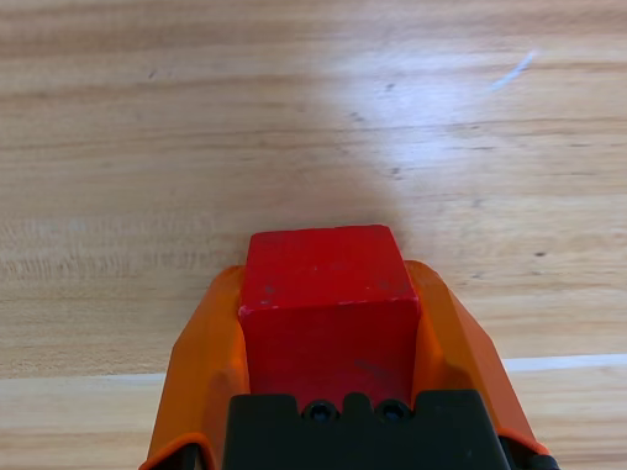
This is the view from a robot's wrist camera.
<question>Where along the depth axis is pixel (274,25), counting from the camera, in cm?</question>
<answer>12.1 cm</answer>
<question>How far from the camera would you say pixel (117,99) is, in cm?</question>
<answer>12.7 cm</answer>
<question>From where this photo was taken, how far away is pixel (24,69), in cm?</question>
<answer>12.2 cm</answer>
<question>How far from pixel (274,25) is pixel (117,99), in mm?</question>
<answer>45 mm</answer>
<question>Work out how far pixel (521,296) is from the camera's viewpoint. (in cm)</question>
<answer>16.0 cm</answer>
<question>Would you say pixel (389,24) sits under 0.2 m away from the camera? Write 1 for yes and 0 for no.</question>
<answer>1</answer>
